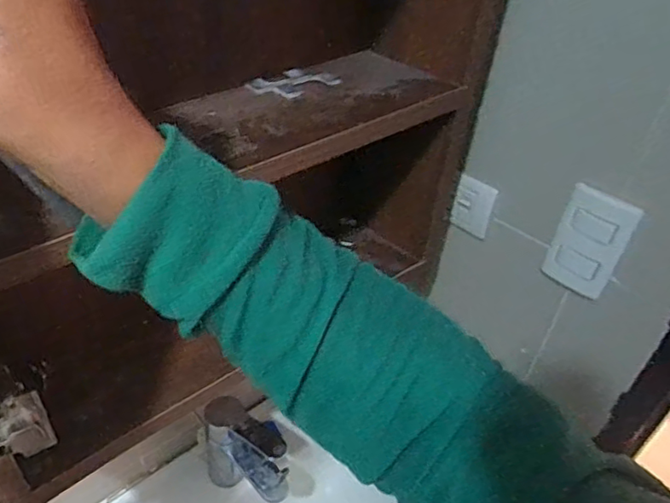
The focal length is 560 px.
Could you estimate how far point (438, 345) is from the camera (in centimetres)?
28.3

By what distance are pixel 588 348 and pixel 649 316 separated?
9.3 cm

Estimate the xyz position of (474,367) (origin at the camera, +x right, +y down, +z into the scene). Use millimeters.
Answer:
(70, 59, 287)

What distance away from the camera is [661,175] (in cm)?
51.3

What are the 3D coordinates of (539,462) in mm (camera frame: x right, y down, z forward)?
(98, 102, 271)

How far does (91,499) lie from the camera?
0.683m

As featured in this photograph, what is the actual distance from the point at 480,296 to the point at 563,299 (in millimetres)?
120

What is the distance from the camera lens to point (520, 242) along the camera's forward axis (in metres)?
0.648

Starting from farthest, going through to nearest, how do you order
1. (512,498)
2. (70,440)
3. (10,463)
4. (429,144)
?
(429,144) > (70,440) > (10,463) > (512,498)

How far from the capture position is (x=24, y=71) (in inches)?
7.15

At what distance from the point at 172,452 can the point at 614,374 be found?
558 mm

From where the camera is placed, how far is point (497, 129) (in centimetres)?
69.6

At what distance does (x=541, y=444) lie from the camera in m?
0.275

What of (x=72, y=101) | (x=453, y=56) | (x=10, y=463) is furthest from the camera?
(x=453, y=56)

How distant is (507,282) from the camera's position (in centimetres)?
69.1

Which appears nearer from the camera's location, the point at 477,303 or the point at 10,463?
the point at 10,463

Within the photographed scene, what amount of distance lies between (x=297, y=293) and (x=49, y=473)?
12.45 inches

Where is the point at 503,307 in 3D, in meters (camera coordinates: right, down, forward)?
(0.209, 0.071, 0.716)

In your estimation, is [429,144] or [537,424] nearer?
[537,424]

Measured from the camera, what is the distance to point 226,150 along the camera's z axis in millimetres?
430

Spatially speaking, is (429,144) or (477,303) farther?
(477,303)

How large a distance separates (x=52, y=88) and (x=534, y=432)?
0.258 meters

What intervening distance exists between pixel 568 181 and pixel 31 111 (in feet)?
1.912
